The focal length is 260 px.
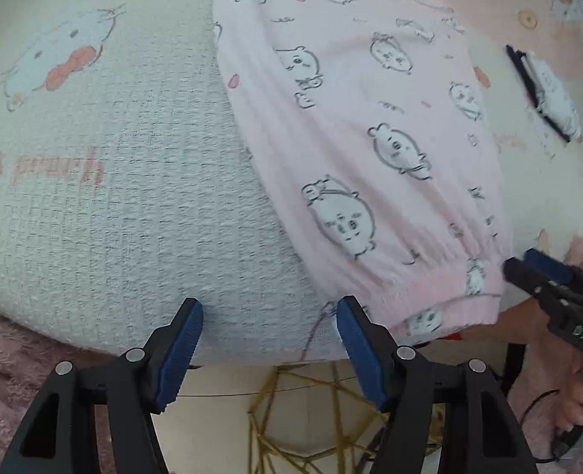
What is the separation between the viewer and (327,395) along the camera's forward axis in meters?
0.830

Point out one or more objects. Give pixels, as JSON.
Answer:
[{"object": "waistband", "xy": [435, 293]}]

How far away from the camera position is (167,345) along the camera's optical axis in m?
0.077

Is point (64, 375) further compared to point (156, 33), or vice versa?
point (156, 33)

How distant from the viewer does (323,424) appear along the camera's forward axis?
812 mm

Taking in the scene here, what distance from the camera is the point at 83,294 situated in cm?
11.4

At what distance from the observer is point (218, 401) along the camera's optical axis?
0.709m

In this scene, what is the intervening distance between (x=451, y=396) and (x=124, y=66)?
10.27 inches

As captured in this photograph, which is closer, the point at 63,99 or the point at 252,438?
the point at 63,99

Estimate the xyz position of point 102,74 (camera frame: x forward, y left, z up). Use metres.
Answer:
(0.129, 0.139, 0.124)

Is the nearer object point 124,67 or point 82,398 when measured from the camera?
point 82,398

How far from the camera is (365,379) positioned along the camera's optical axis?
0.261ft

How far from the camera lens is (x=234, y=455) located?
691 millimetres

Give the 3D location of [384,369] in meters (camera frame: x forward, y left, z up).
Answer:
(0.072, -0.030, -0.042)

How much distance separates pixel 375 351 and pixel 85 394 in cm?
9.7

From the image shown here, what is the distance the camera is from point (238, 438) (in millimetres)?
706

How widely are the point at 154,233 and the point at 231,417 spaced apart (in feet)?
2.798

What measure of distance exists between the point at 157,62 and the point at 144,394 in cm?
20.2
